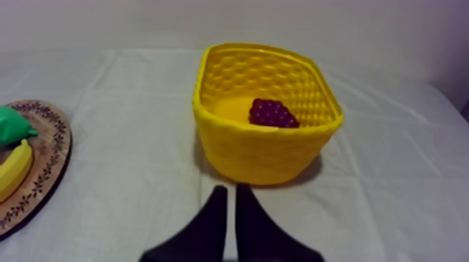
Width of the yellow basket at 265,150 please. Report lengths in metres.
Close to 0.162 m.

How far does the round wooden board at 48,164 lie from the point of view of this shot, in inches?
Depth: 12.0 in.

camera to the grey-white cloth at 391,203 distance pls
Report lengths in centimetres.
34.2 cm from the camera.

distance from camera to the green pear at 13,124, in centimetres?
About 31.0 cm from the camera.

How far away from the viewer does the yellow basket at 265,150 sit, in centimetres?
I'd estimate 28.2 cm.

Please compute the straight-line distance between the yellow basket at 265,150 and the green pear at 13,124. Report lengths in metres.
My estimate is 0.380 m.

